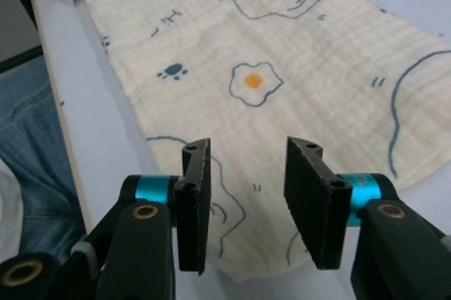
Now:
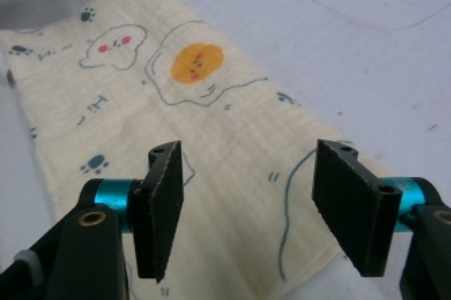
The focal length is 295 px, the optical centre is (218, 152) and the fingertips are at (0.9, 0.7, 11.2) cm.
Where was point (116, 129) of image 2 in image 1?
[193, 40]
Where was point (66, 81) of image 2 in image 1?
out of view
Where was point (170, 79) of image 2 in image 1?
out of view
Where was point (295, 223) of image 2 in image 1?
[406, 124]
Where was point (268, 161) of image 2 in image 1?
[370, 68]
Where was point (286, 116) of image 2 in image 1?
[390, 26]
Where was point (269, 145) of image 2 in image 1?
[371, 52]
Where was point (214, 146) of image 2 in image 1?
[304, 56]
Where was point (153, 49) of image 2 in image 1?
out of view
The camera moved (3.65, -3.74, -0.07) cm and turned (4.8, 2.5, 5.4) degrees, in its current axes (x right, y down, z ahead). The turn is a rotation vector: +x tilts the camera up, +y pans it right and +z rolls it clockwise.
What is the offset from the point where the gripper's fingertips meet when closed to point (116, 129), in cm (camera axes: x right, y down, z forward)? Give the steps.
In image 1: (193, 40)
Lens distortion: small
Corrected for the turn = (193, 40) rotated by (-4.8, -2.5, -5.4) degrees = (172, 70)
Shift in y = 70 - 129 = -59 px
Pixels from centre = 70 - 152 = -82 px
Depth = (focal length * move down - pixels from centre * move ahead) / shift = (295 * (-3.74) - (-82) * (-0.07)) / (-59) = (-1103.3 - 5.74) / (-59) = -1109.04 / (-59) = 18.8 cm
Right of the camera = (x - centre x) * depth / focal length = (116 - 218) * 18.8 / 295 = -6.5 cm
Down from the camera = (y - centre y) * depth / focal length = (129 - 152) * 18.8 / 295 = -1.5 cm
Offset = (right, down, depth) - fingertips = (-6.5, -1.5, 18.8) - (0.9, 0.7, 11.2) = (-7.4, -2.2, 7.6) cm
Between the fingers? no
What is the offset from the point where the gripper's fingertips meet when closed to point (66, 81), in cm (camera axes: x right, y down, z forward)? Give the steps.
In image 1: out of view, so can't triangulate
Estimated depth: about 22.8 cm
Right of the camera = (x - centre x) * depth / focal length = (66 - 218) * 22.8 / 295 = -11.7 cm
Down from the camera = (y - centre y) * depth / focal length = (81 - 152) * 22.8 / 295 = -5.5 cm
Offset = (right, down, depth) - fingertips = (-11.7, -5.5, 22.8) - (0.9, 0.7, 11.2) = (-12.6, -6.2, 11.6) cm
Between the fingers? no
